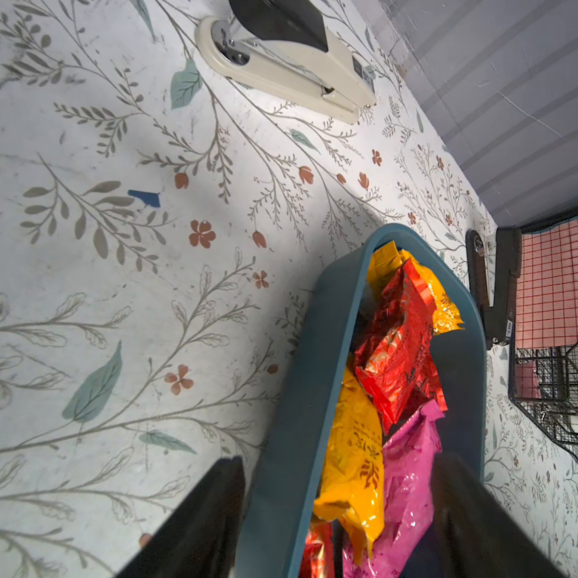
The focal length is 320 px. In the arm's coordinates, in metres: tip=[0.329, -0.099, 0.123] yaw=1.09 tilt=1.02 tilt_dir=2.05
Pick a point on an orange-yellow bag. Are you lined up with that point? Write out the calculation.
Orange-yellow bag: pixel (351, 494)
Going straight down, the gripper lands at: (195, 441)
Error right in the image ≈ 0.052 m
Error up in the image ≈ -0.021 m
Image right, in the arm's axes = (cos(yaw), sin(yaw)) = (cos(1.09), sin(1.09)) = (0.462, 0.887)
Image up, in the arm's axes = (-sin(yaw), cos(yaw)) = (-0.887, 0.462)
Move = error right × image right + error up × image up = 0.052 × (0.462, 0.887) + (-0.021) × (-0.887, 0.462) = (0.043, 0.036) m
Target = tip + move = (0.329, -0.099) + (0.043, 0.036) = (0.372, -0.063) m
Length of the move = √(0.043² + 0.036²) = 0.056 m
Lined up (within 0.02 m)? 0.056 ≥ 0.02, so no
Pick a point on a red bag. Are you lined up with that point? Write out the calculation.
Red bag: pixel (396, 370)
Going straight down, the gripper lands at: (195, 441)
Error right in the image ≈ 0.093 m
Error up in the image ≈ 0.035 m
Image right, in the arm's axes = (cos(yaw), sin(yaw)) = (cos(1.09), sin(1.09)) = (0.462, 0.887)
Image up, in the arm's axes = (-sin(yaw), cos(yaw)) = (-0.887, 0.462)
Move = error right × image right + error up × image up = 0.093 × (0.462, 0.887) + 0.035 × (-0.887, 0.462) = (0.012, 0.099) m
Target = tip + move = (0.329, -0.099) + (0.012, 0.099) = (0.341, 0.000) m
Length of the move = √(0.012² + 0.099²) = 0.100 m
Lined up (within 0.02 m)? 0.100 ≥ 0.02, so no
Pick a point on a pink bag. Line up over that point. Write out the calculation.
Pink bag: pixel (409, 452)
Going straight down, the gripper lands at: (195, 441)
Error right in the image ≈ 0.114 m
Error up in the image ≈ -0.011 m
Image right, in the arm's axes = (cos(yaw), sin(yaw)) = (cos(1.09), sin(1.09)) = (0.462, 0.887)
Image up, in the arm's axes = (-sin(yaw), cos(yaw)) = (-0.887, 0.462)
Move = error right × image right + error up × image up = 0.114 × (0.462, 0.887) + (-0.011) × (-0.887, 0.462) = (0.062, 0.096) m
Target = tip + move = (0.329, -0.099) + (0.062, 0.096) = (0.391, -0.003) m
Length of the move = √(0.062² + 0.096²) = 0.114 m
Lined up to begin with (within 0.02 m)? 0.114 ≥ 0.02, so no
